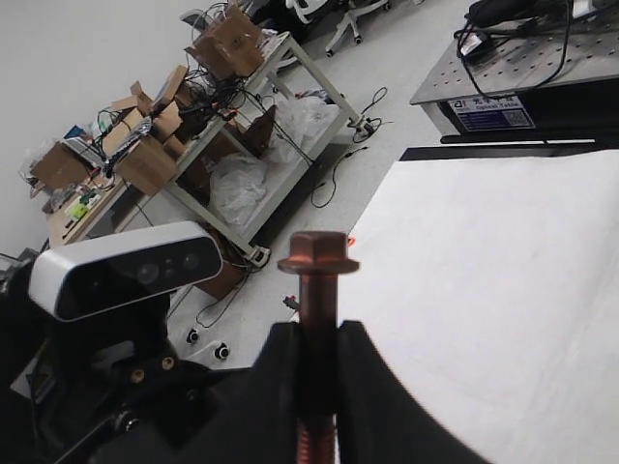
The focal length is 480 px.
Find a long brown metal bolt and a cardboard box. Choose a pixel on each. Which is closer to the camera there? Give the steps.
Long brown metal bolt: pixel (319, 253), depth ~ 10.5 cm
Cardboard box: pixel (59, 168), depth ~ 341.0 cm
Compare the depths: 10.5 < 341.0
Answer: long brown metal bolt
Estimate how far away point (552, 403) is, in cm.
39.1
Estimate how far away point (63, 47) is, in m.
3.618
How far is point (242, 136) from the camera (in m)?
2.873
